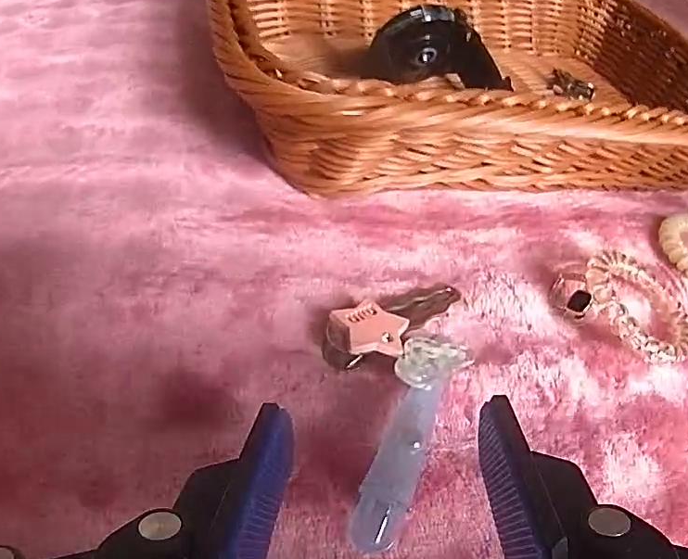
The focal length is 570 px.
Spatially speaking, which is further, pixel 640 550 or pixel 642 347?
pixel 642 347

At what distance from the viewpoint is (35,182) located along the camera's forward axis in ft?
0.633

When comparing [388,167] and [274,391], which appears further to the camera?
[388,167]

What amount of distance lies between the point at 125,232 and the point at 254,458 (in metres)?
0.112

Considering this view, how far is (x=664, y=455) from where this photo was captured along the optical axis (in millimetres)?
155

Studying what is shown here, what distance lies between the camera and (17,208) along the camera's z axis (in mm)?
182

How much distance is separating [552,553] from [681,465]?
0.118m

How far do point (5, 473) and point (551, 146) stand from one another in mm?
215

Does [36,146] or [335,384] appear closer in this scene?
[335,384]

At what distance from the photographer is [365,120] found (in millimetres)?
158

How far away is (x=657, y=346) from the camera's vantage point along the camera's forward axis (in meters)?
0.171

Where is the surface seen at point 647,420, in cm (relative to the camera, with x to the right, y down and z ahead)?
(9.8, 4.6, 16.3)

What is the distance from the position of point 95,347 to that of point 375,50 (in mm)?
160

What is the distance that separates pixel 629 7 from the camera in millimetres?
326

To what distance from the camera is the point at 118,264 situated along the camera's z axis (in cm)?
17.3

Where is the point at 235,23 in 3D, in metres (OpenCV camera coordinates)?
(-0.039, -0.088, 0.181)

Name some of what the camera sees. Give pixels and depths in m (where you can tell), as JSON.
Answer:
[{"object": "small metal clip", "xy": [571, 86]}, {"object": "black watch", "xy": [430, 52], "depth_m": 0.240}, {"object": "clear blue hair clip", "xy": [402, 455]}, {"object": "pink star clip", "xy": [365, 325], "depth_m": 0.164}, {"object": "wicker basket", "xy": [574, 145]}]

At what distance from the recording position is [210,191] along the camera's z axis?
205 millimetres
